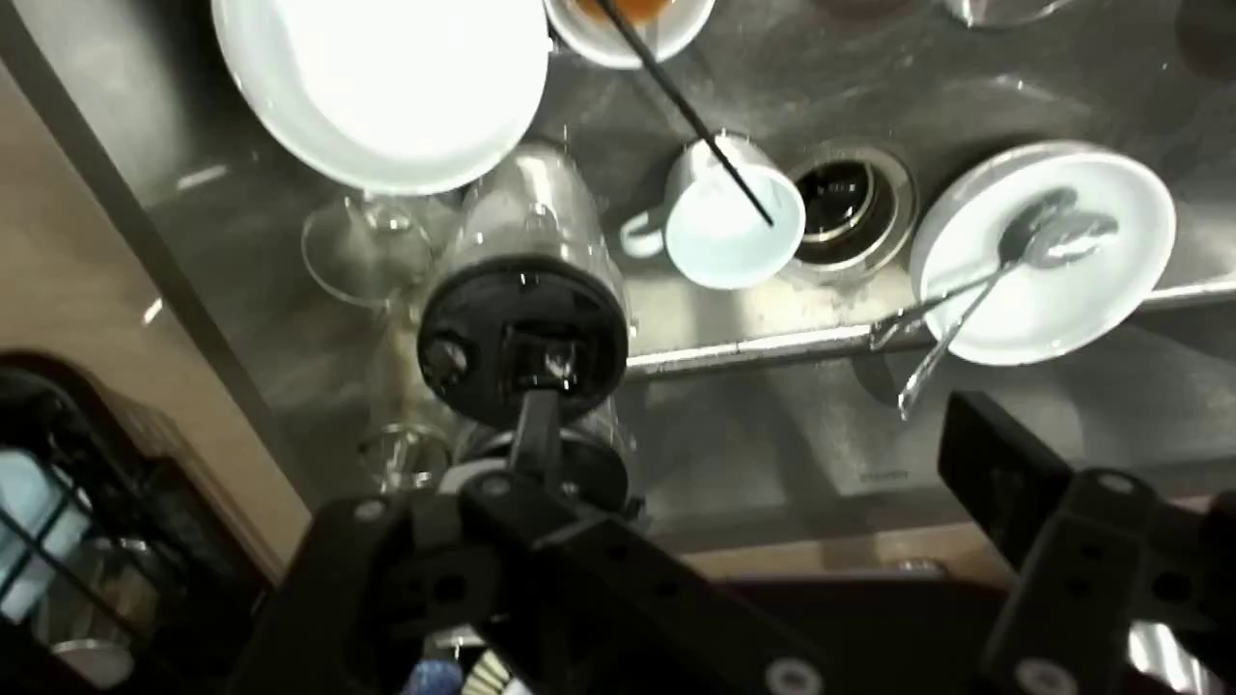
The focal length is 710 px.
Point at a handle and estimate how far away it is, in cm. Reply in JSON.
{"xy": [908, 397], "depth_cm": 53.0}
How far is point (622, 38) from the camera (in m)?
0.412
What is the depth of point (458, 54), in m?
0.404
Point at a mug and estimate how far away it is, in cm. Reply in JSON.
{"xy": [706, 225], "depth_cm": 47.6}
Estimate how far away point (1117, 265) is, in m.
0.534
